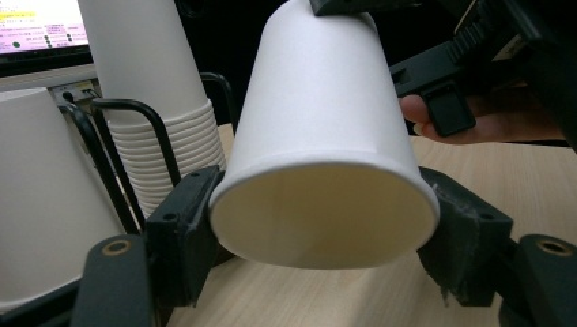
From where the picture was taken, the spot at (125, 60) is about 17.7 centimetres away.
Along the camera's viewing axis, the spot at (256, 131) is 6.9 centimetres out.
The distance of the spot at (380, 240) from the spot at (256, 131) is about 4.2 centimetres.
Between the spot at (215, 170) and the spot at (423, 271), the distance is 17.0 centimetres.
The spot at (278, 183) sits 6.2 centimetres from the camera.
